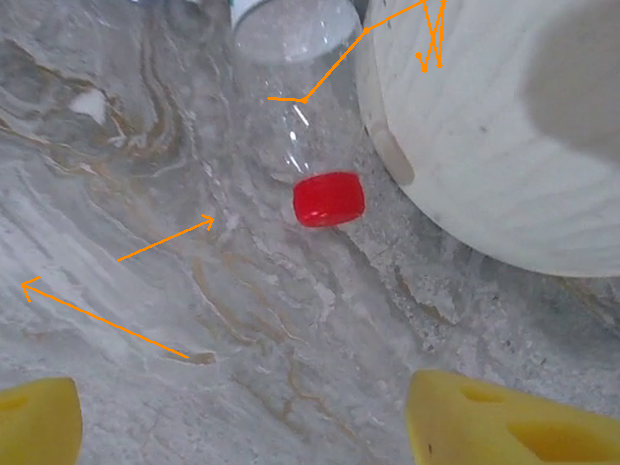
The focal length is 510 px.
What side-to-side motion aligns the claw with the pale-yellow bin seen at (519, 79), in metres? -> Right 0.081m.
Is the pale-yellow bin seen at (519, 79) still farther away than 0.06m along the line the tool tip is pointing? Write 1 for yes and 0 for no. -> 1
